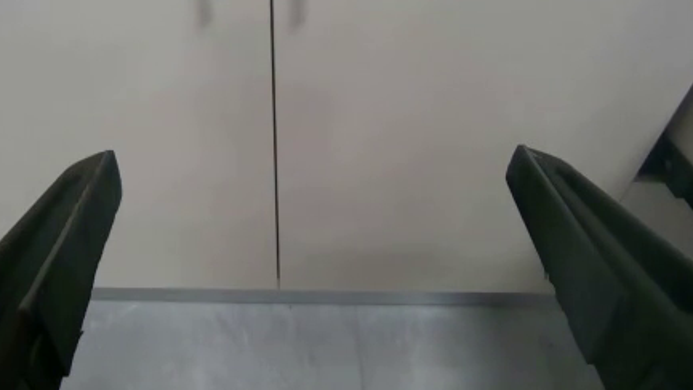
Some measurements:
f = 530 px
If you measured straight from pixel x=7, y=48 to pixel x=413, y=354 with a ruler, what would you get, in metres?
I get 0.663 metres.

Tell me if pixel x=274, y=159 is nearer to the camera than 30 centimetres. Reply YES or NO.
NO

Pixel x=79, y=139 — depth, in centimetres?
I'd say 52.8 centimetres.

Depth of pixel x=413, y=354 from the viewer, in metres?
The depth is 0.801 metres.

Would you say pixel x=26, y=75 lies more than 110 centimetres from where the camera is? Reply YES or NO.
NO

